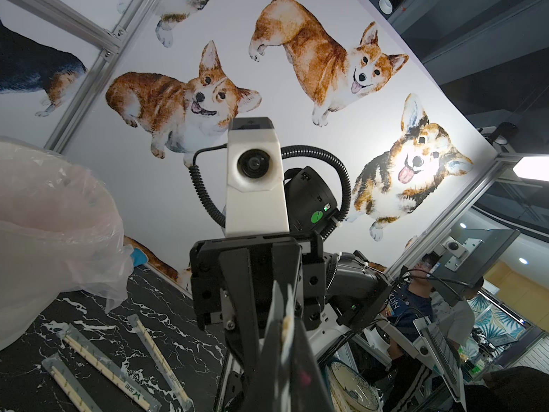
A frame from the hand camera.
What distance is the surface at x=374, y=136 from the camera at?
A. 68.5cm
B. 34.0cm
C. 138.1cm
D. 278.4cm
A.
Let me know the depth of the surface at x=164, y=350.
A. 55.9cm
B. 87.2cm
A.
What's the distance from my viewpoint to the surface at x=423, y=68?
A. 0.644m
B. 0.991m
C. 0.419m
A.
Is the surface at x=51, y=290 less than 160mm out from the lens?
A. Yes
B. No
B.
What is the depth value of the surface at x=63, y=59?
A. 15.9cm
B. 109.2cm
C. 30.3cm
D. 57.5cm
D.
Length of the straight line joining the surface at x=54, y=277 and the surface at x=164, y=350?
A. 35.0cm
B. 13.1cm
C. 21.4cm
A.
